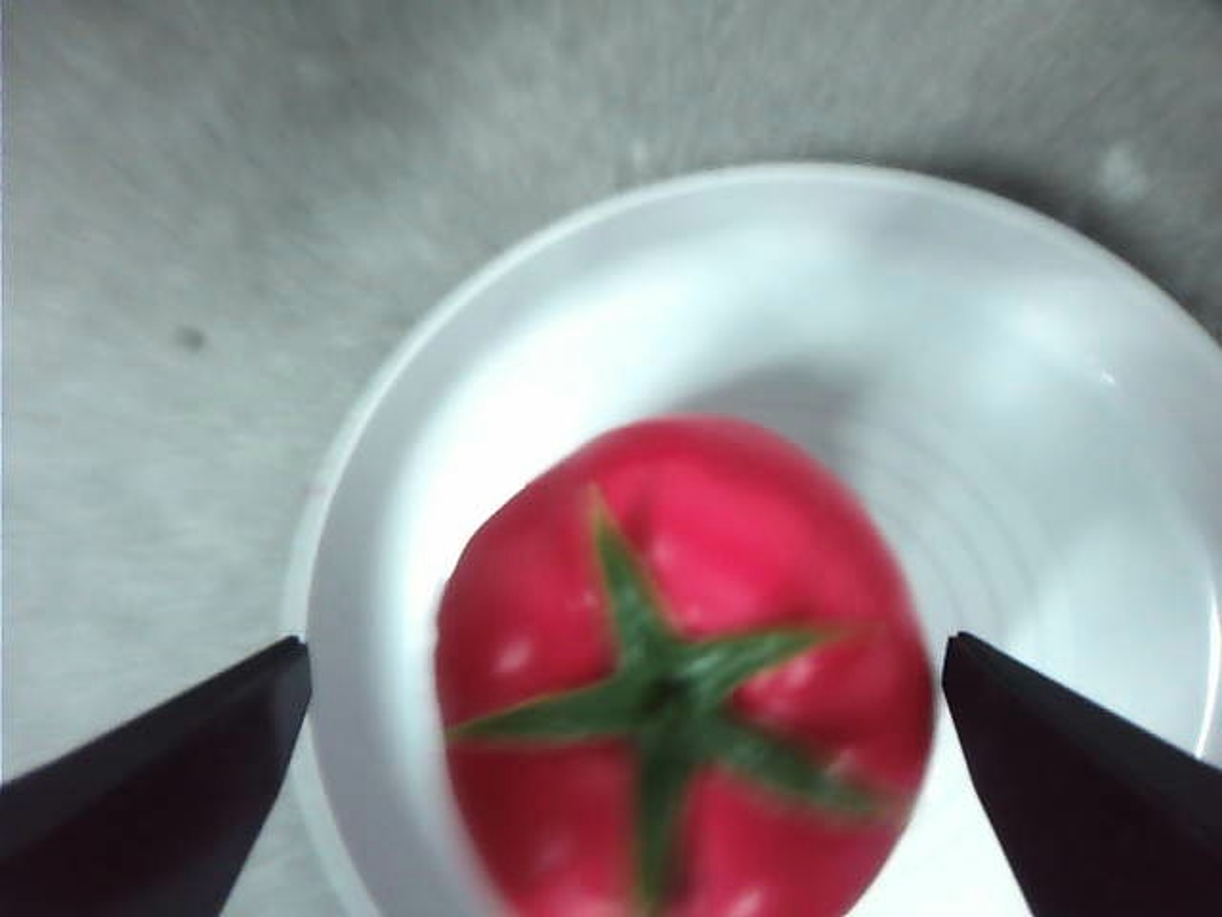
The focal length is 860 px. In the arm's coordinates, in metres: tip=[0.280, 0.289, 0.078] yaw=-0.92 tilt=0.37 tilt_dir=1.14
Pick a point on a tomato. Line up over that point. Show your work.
Tomato: pixel (686, 671)
Going straight down, the gripper lands at: (633, 662)
Error right in the image ≈ 0.010 m
Error up in the image ≈ 0.006 m
Image right, in the arm's axes = (cos(yaw), sin(yaw)) = (cos(-0.92), sin(-0.92)) = (0.606, -0.796)
Image up, in the arm's axes = (-sin(yaw), cos(yaw)) = (0.796, 0.606)
Move = error right × image right + error up × image up = 0.010 × (0.606, -0.796) + 0.006 × (0.796, 0.606) = (0.011, -0.004) m
Target = tip + move = (0.280, 0.289) + (0.011, -0.004) = (0.291, 0.285) m
Length of the move = √(0.011² + (-0.004)²) = 0.012 m
Lined up already (within 0.02 m)? 0.012 < 0.02, so yes
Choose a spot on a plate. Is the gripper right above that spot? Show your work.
Plate: pixel (573, 327)
Going straight down, the gripper lands at: (633, 662)
Error right in the image ≈ -0.019 m
Error up in the image ≈ 0.052 m
Image right, in the arm's axes = (cos(yaw), sin(yaw)) = (cos(-0.92), sin(-0.92)) = (0.606, -0.796)
Image up, in the arm's axes = (-sin(yaw), cos(yaw)) = (0.796, 0.606)
Move = error right × image right + error up × image up = -0.019 × (0.606, -0.796) + 0.052 × (0.796, 0.606) = (0.030, 0.047) m
Target = tip + move = (0.280, 0.289) + (0.030, 0.047) = (0.310, 0.336) m
Length of the move = √(0.030² + 0.047²) = 0.056 m
Lined up (within 0.02 m)? 0.056 ≥ 0.02, so no
